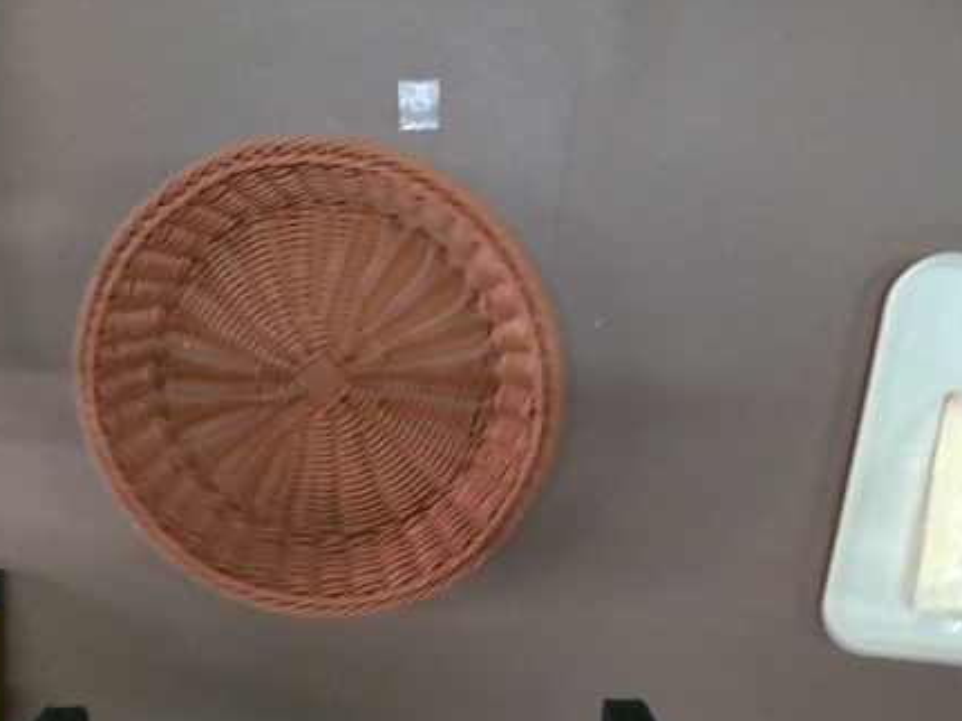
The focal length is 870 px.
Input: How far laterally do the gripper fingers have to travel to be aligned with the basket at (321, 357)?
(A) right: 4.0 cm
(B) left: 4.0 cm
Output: (B) left: 4.0 cm
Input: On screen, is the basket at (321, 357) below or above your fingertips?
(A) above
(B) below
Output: (A) above
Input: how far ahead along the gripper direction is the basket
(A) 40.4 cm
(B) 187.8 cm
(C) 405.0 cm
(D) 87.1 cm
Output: (A) 40.4 cm
